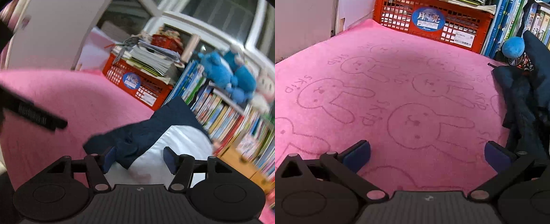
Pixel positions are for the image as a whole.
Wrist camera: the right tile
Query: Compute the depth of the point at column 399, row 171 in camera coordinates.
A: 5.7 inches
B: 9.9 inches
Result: A
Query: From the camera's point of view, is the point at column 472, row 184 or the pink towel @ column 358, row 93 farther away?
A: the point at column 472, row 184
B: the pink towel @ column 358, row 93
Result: B
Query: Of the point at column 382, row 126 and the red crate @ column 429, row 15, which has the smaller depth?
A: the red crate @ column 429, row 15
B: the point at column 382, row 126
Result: B
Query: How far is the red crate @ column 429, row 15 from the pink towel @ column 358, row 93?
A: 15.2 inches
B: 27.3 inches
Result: A
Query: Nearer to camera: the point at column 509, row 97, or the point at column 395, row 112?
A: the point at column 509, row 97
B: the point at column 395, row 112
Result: B
